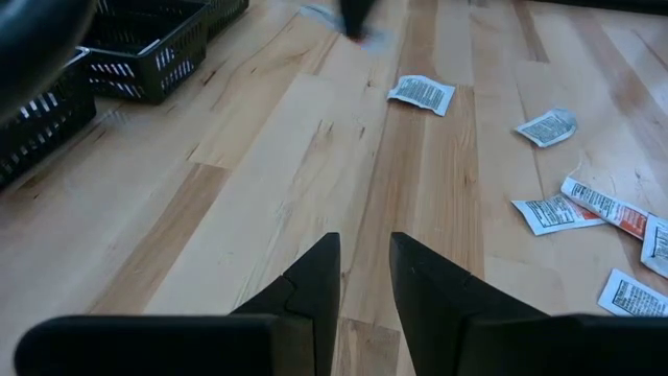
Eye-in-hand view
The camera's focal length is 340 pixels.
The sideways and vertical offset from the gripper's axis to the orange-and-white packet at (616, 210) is 183 millimetres to the right and 36 millimetres down.
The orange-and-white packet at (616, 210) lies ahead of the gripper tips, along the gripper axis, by 117 millimetres.
